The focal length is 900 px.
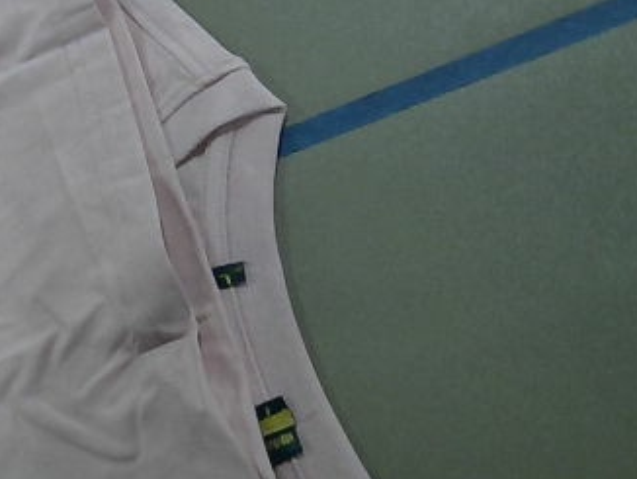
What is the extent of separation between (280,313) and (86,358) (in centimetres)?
6.4

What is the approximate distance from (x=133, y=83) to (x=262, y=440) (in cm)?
13.6

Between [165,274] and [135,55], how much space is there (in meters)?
0.087

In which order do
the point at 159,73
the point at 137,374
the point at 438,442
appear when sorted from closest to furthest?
the point at 438,442 → the point at 137,374 → the point at 159,73

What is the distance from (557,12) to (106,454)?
194 mm

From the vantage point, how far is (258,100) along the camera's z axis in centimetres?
30.0

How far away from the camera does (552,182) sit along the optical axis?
0.271 meters

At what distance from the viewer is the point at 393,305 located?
269 millimetres

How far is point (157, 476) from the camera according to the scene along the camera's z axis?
0.265 metres

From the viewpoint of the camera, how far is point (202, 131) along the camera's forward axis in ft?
0.990

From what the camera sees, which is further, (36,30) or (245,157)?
(36,30)

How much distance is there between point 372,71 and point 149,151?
0.259 ft

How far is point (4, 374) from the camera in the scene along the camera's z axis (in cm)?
28.7

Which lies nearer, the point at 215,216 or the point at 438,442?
the point at 438,442

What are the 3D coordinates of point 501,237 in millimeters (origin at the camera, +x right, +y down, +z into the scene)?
(52, -1, 269)

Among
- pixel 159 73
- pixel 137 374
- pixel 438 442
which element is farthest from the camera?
pixel 159 73

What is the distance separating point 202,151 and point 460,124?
0.084 metres

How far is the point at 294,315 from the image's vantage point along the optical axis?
275mm

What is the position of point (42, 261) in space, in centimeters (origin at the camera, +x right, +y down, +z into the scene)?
(-9.4, 0.7, 29.9)

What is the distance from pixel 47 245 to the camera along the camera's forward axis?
0.987 ft

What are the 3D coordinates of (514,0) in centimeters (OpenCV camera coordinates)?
(6.1, -7.5, 29.3)

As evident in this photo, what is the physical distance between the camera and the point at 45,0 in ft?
1.111

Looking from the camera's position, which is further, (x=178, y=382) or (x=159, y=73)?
(x=159, y=73)
